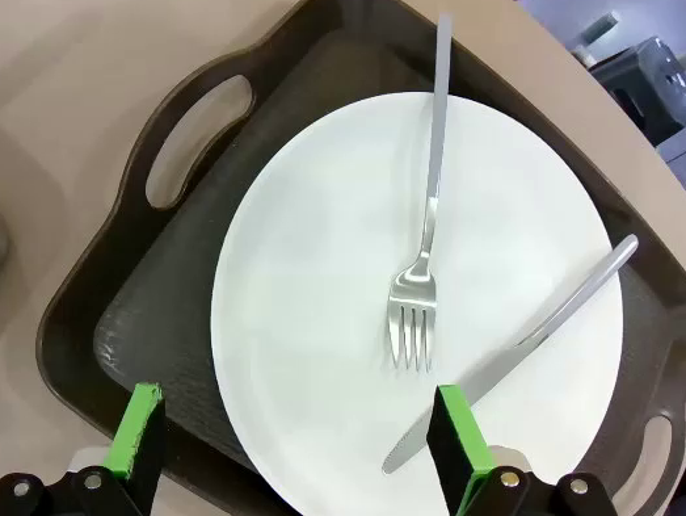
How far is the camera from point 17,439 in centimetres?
19.8

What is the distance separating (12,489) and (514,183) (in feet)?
0.924

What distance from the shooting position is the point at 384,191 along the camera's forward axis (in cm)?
25.5

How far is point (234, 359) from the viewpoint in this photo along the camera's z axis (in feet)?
0.708

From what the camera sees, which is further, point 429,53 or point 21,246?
point 429,53

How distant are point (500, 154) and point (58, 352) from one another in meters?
0.270

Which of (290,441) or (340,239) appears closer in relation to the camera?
(290,441)

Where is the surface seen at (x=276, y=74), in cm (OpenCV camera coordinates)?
(-3.8, -10.6, 26.0)

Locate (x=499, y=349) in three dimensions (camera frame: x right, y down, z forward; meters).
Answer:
(0.094, 0.054, 0.272)

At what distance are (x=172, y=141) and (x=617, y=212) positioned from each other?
30.4 cm

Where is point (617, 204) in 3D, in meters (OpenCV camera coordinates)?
(0.202, -0.039, 0.309)

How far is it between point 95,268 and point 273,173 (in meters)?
0.104

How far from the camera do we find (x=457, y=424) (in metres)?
0.116

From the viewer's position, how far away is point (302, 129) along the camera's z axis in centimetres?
26.0

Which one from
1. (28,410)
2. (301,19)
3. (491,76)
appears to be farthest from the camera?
(491,76)

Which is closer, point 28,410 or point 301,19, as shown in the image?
point 28,410

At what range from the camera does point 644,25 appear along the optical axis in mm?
1600

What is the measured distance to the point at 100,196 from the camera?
227 mm

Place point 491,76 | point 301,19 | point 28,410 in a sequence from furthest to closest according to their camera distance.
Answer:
1. point 491,76
2. point 301,19
3. point 28,410

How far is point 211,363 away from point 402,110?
17.0cm

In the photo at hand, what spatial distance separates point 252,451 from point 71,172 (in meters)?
0.172

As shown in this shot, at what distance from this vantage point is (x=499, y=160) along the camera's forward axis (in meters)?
0.273

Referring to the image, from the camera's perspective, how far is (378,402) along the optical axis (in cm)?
24.4
